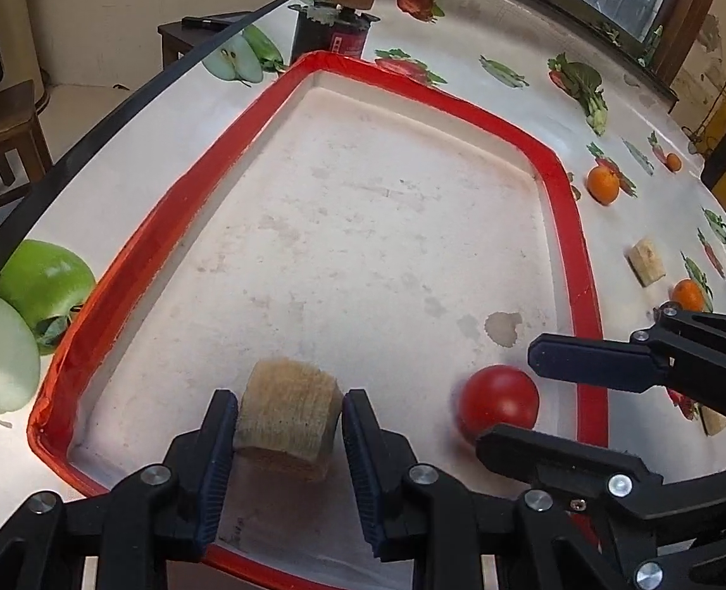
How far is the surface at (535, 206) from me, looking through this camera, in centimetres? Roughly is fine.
27 centimetres
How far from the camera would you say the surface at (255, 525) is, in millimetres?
110 millimetres
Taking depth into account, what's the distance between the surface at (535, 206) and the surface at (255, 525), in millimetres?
266 millimetres
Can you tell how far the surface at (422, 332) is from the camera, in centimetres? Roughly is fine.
17 centimetres
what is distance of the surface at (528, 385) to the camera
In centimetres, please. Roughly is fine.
14 centimetres
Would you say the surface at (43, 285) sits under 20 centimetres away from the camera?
yep
